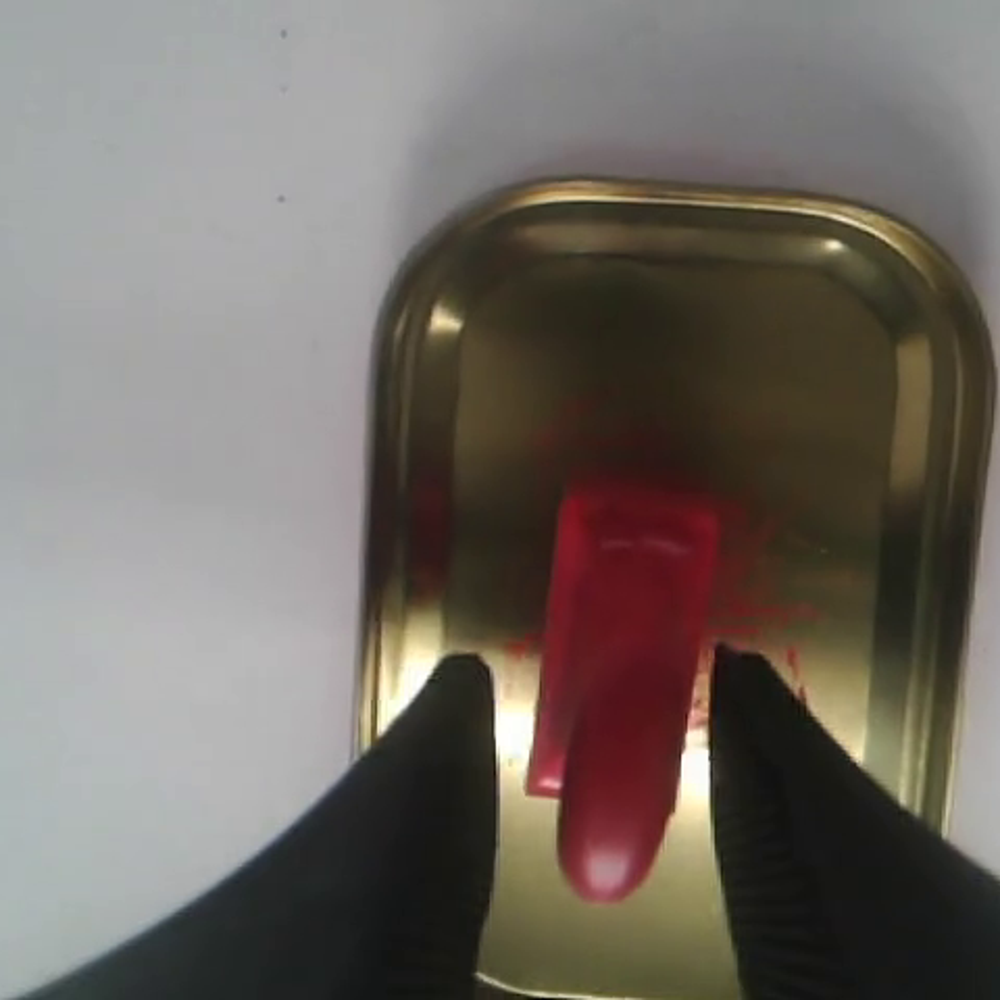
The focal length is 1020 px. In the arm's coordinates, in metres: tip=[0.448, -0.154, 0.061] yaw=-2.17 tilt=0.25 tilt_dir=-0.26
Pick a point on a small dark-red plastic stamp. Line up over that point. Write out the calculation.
Small dark-red plastic stamp: pixel (626, 626)
Going straight down, the gripper lands at: (602, 726)
Error right in the image: about 0.003 m
Error up in the image: about 0.009 m
Image right, in the arm's axes = (cos(yaw), sin(yaw)) = (cos(-2.17), sin(-2.17)) = (-0.564, -0.826)
Image up, in the arm's axes = (-sin(yaw), cos(yaw)) = (0.826, -0.564)
Move = error right * image right + error up * image up = 0.003 * (-0.564, -0.826) + 0.009 * (0.826, -0.564) = (0.006, -0.008) m
Goal = tip + move = (0.448, -0.154) + (0.006, -0.008) = (0.454, -0.162) m
Length of the move = sqrt(0.006^2 + (-0.008)^2) = 0.010 m
Lined up to begin with (within 0.02 m)? 0.010 < 0.02, so yes
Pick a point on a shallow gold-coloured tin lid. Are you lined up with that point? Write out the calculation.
Shallow gold-coloured tin lid: pixel (955, 415)
Going straight down, the gripper lands at: (602, 726)
Error right in the image: about 0.050 m
Error up in the image: about 0.034 m
Image right, in the arm's axes = (cos(yaw), sin(yaw)) = (cos(-2.17), sin(-2.17)) = (-0.564, -0.826)
Image up, in the arm's axes = (-sin(yaw), cos(yaw)) = (0.826, -0.564)
Move = error right * image right + error up * image up = 0.050 * (-0.564, -0.826) + 0.034 * (0.826, -0.564) = (0.000, -0.060) m
Goal = tip + move = (0.448, -0.154) + (0.000, -0.060) = (0.448, -0.214) m
Length of the move = sqrt(0.000^2 + (-0.060)^2) = 0.060 m
Lined up (within 0.02 m)? 0.060 >= 0.02, so no
